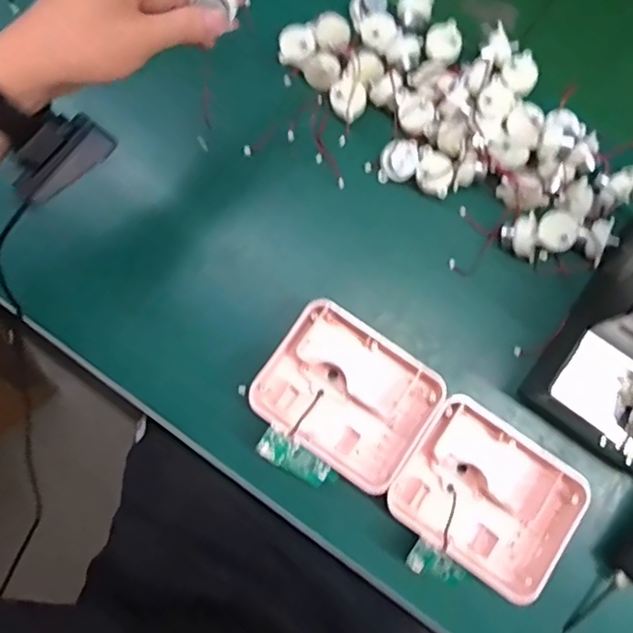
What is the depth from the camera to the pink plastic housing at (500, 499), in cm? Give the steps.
Edge pixels: (411, 451), (562, 555)
Actual size across the line of sight ≈ 14.1 cm
Size in the image = sqrt((562 - 411)^2 + (555 - 451)^2) = 183 px
Focal length ≈ 560 px
Distance from the camera = focal length * actual size / size in the image = 560 * 14.1 / 183 = 43.1 cm
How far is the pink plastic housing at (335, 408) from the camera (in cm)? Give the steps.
Edge pixels: (278, 346), (415, 443)
Actual size across the line of sight ≈ 13.4 cm
Size in the image = sqrt((415 - 278)^2 + (443 - 346)^2) = 168 px
Distance from the camera = focal length * actual size / size in the image = 560 * 13.4 / 168 = 44.7 cm
